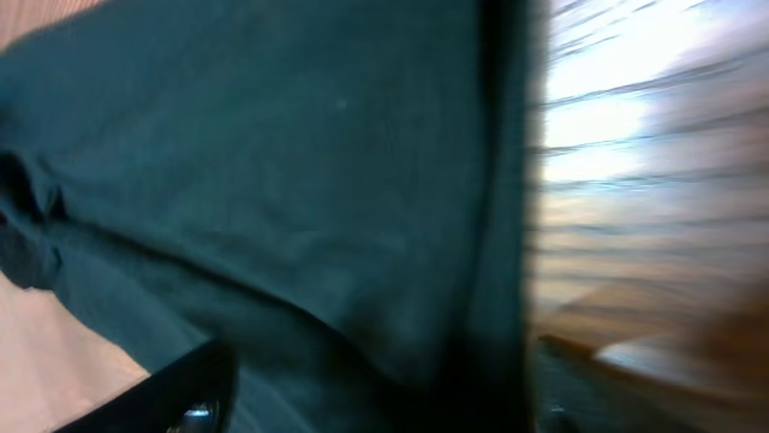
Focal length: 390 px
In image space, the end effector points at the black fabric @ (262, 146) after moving up.
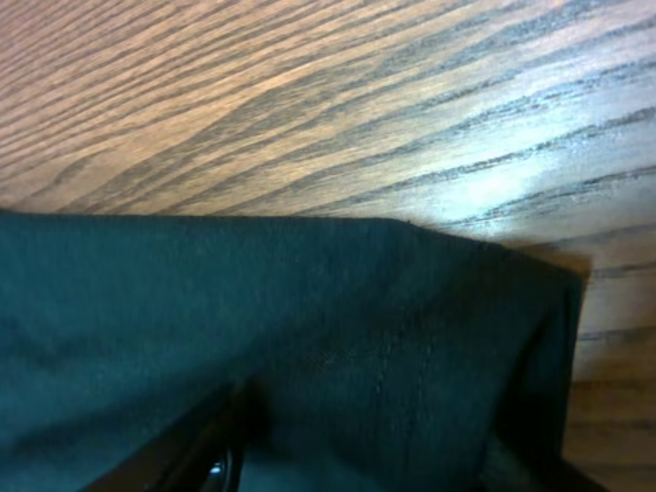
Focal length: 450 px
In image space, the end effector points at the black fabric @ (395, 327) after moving up.
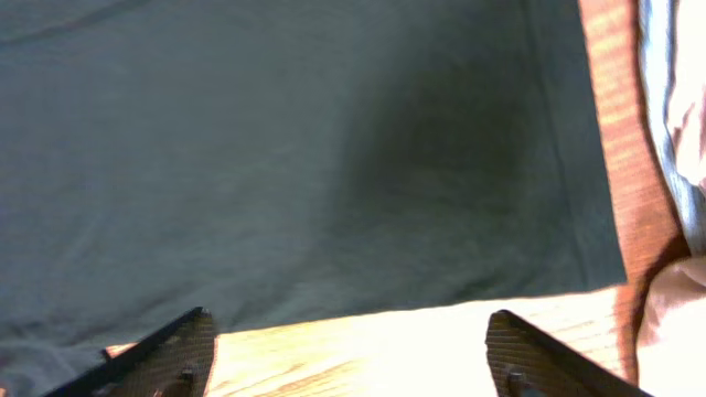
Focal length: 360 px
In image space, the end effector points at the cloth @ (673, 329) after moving down.
